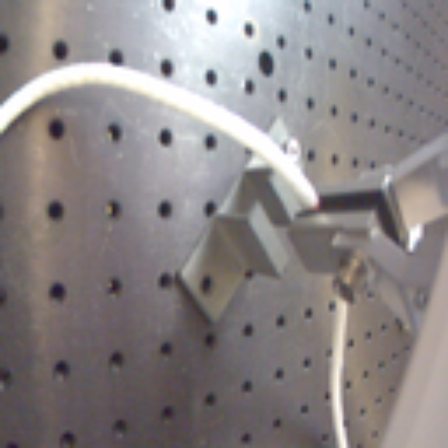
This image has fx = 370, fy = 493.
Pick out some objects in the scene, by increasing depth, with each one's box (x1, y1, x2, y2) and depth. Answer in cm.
- metal perforated panel: [0, 0, 448, 448]; 15.2 cm
- gray metal bracket: [178, 119, 301, 322]; 17.6 cm

